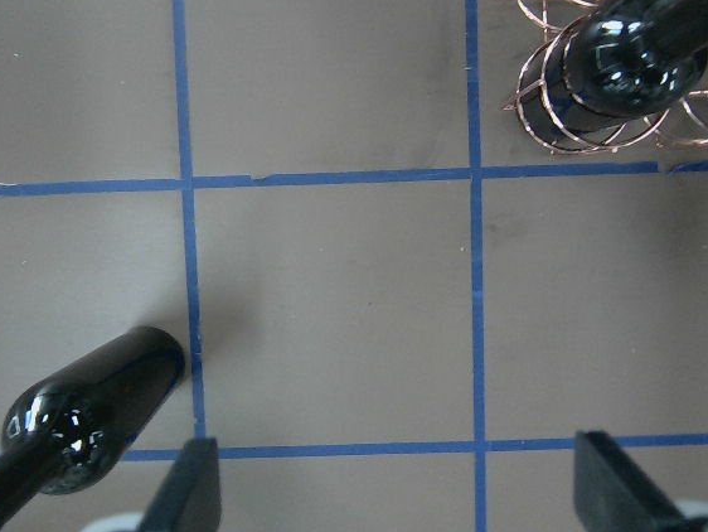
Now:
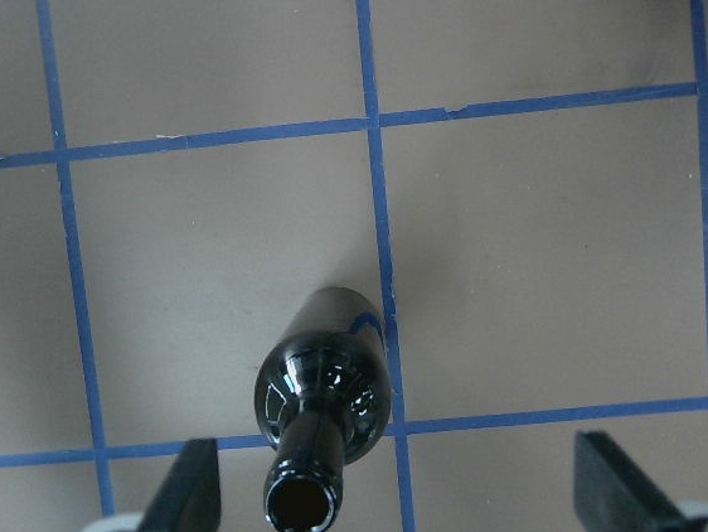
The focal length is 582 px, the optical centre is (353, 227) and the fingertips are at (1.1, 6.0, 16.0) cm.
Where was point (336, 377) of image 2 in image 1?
[72, 418]
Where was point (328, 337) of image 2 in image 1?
[78, 384]
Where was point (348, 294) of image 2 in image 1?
[154, 334]
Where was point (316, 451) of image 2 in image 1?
out of view
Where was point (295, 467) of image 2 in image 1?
out of view
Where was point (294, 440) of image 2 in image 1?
out of view
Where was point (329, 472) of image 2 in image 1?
out of view
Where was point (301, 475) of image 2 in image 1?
out of view
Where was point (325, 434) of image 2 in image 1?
[21, 469]
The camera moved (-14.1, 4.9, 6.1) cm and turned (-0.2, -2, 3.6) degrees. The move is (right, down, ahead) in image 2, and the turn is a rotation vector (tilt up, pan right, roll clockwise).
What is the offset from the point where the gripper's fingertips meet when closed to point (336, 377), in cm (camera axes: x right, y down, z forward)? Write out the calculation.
Match in image 1: (72, 418)
Lens distortion: small
Without the rotation = (72, 418) rotated by (0.2, 2, -3.6) degrees = (109, 429)
Parallax in x = 109 - 336 = -227 px
Pixels from centre = 109 - 353 = -244 px
Depth = (focal length * move right - pixels from centre * move ahead) / parallax = (582 * (-14.1) - (-244) * 6.1) / (-227) = (-8206.2 - (-1488.4)) / (-227) = -6717.8 / (-227) = 29.6 cm
Right of the camera = (x - centre x) * depth / focal length = (336 - 353) * 29.6 / 582 = -0.9 cm
Down from the camera = (y - centre y) * depth / focal length = (377 - 227) * 29.6 / 582 = 7.6 cm
From the fingertips = (right, down, depth) - fingertips = (-0.9, 7.6, 29.6) - (1.1, 6.0, 16.0) = (-2.0, 1.6, 13.6) cm
Is that point where the fingertips would close? no
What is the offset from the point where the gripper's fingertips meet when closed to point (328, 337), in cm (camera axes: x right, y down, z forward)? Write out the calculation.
Match in image 1: (78, 384)
Lens distortion: small
Without the rotation = (78, 384) rotated by (0.2, 2, -3.6) degrees = (113, 395)
Parallax in x = 113 - 328 = -215 px
Pixels from centre = 113 - 353 = -240 px
Depth = (focal length * move right - pixels from centre * move ahead) / parallax = (582 * (-14.1) - (-240) * 6.1) / (-215) = (-8206.2 - (-1464)) / (-215) = -6742.2 / (-215) = 31.4 cm
Right of the camera = (x - centre x) * depth / focal length = (328 - 353) * 31.4 / 582 = -1.3 cm
Down from the camera = (y - centre y) * depth / focal length = (337 - 227) * 31.4 / 582 = 5.9 cm
From the fingertips = (right, down, depth) - fingertips = (-1.3, 5.9, 31.4) - (1.1, 6.0, 16.0) = (-2.4, -0.1, 15.4) cm
Is that point where the fingertips would close? no
